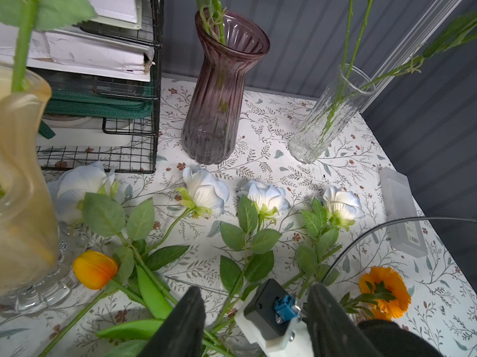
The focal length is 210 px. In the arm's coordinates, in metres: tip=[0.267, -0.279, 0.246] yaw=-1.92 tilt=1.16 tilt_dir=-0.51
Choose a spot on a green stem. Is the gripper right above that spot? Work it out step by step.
Green stem: at (103, 294)
Where the gripper would land: (191, 331)
Error right in the image ≈ -0.110 m
Error up in the image ≈ 0.032 m
Image right, in the arm's axes = (cos(yaw), sin(yaw)) = (cos(-1.92), sin(-1.92)) = (-0.342, -0.940)
Image up, in the arm's axes = (-sin(yaw), cos(yaw)) = (0.940, -0.342)
Move = error right · image right + error up · image up = -0.110 · (-0.342, -0.940) + 0.032 · (0.940, -0.342) = (0.068, 0.092) m
Goal = tip + move = (0.267, -0.279) + (0.068, 0.092) = (0.335, -0.187) m
Length of the move = √(0.068² + 0.092²) = 0.114 m
Lined up (within 0.02 m)? 0.114 ≥ 0.02, so no
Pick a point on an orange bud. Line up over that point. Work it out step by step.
Orange bud: at (94, 267)
Where the gripper would land: (191, 331)
Error right in the image ≈ -0.120 m
Error up in the image ≈ 0.052 m
Image right, in the arm's axes = (cos(yaw), sin(yaw)) = (cos(-1.92), sin(-1.92)) = (-0.342, -0.940)
Image up, in the arm's axes = (-sin(yaw), cos(yaw)) = (0.940, -0.342)
Move = error right · image right + error up · image up = -0.120 · (-0.342, -0.940) + 0.052 · (0.940, -0.342) = (0.090, 0.095) m
Goal = tip + move = (0.267, -0.279) + (0.090, 0.095) = (0.357, -0.184) m
Length of the move = √(0.090² + 0.095²) = 0.131 m
Already lined up (within 0.02 m)? 0.131 ≥ 0.02, so no
